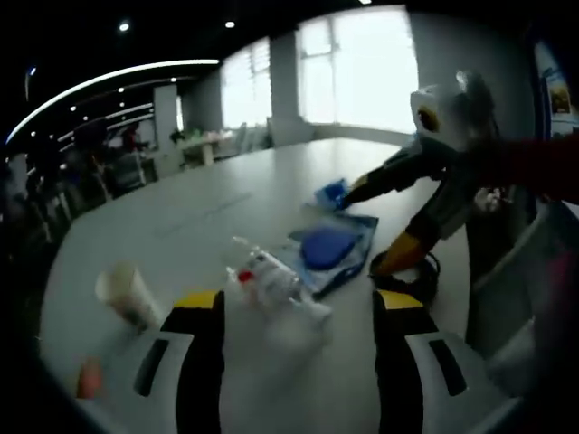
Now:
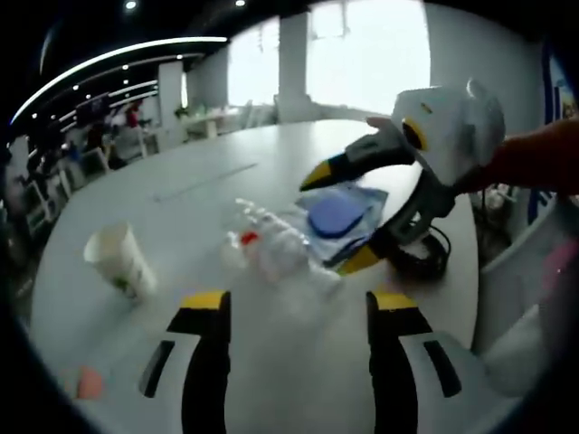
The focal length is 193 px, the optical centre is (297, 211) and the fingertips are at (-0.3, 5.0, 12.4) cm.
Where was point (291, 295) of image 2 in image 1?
[285, 329]
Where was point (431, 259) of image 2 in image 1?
[421, 280]
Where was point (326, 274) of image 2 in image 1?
[315, 308]
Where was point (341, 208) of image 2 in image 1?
[332, 238]
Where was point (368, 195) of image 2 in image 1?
[359, 222]
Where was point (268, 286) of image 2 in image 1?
[263, 320]
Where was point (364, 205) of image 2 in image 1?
[355, 233]
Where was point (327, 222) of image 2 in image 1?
[319, 254]
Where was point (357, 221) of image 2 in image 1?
[348, 250]
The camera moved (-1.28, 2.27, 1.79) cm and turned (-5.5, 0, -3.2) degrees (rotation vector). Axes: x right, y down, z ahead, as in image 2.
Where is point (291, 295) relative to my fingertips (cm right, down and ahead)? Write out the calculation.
Match in image 1: (285, 329)
Lens distortion: too large to triangulate
Estimated depth ≈ 18.6 cm
Right of the camera ≈ -0.6 cm
Down from the camera ≈ 8.7 cm
From the fingertips = (right, down, depth) - fingertips = (-0.6, 8.7, 18.6) - (-0.3, 5.0, 12.4) = (-0.3, 3.7, 6.2) cm
Between the fingers? no
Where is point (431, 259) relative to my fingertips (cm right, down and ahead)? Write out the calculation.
Match in image 1: (421, 280)
Lens distortion: too large to triangulate
Estimated depth ≈ 21.2 cm
Right of the camera ≈ 18.5 cm
Down from the camera ≈ 6.5 cm
From the fingertips = (right, down, depth) - fingertips = (18.5, 6.5, 21.2) - (-0.3, 5.0, 12.4) = (18.8, 1.5, 8.8) cm
Between the fingers? no
